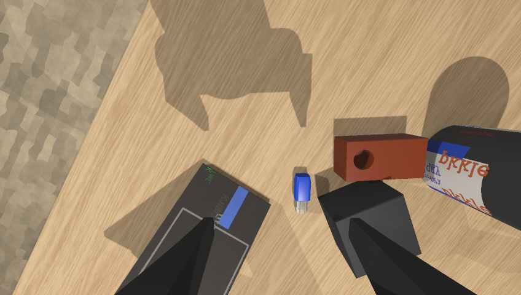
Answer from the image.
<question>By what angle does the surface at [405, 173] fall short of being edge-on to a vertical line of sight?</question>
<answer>90 degrees.</answer>
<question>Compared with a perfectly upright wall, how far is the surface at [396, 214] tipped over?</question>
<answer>90 degrees.</answer>
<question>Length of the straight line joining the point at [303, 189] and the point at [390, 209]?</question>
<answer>0.077 metres.</answer>
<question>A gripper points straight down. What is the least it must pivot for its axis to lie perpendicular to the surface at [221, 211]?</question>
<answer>32 degrees.</answer>
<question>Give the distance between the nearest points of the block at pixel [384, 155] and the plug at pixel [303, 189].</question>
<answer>0.028 metres.</answer>
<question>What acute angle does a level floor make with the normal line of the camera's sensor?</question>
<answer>79 degrees.</answer>
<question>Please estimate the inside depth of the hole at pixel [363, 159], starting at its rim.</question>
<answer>0.017 metres.</answer>
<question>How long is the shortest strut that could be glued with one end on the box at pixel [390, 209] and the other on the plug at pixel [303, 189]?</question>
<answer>0.011 metres.</answer>
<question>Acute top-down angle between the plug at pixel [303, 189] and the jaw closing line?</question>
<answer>90 degrees.</answer>
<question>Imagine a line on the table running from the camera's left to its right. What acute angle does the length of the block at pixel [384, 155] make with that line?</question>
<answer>2 degrees.</answer>
